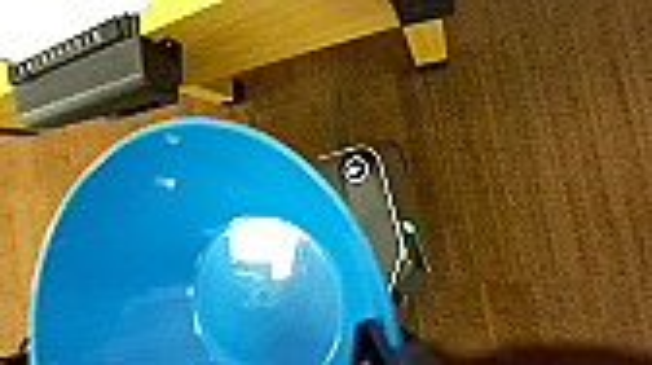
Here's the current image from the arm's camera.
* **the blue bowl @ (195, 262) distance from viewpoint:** 9 inches
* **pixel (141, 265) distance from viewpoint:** 8 inches
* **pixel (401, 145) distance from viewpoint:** 40 inches
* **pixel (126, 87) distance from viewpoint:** 14 inches
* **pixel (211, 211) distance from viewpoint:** 8 inches
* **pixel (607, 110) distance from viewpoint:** 32 inches
